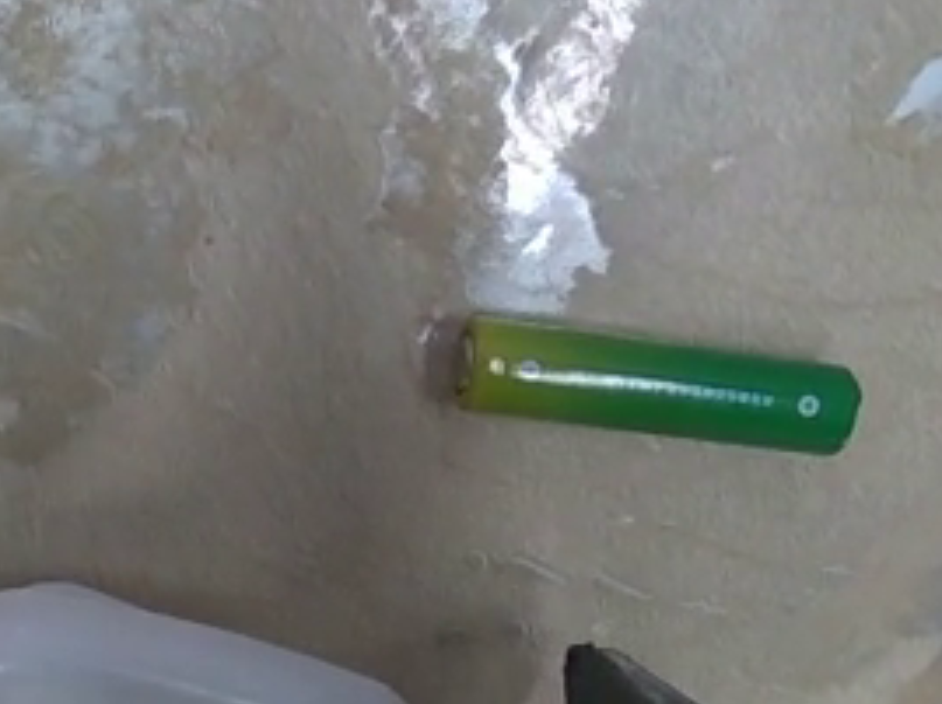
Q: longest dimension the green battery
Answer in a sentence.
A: The longest measurement of the green battery is around 4.4 centimeters.
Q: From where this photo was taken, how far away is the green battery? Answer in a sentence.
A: Judging by eye, the green battery is 14.3 centimeters from the camera.
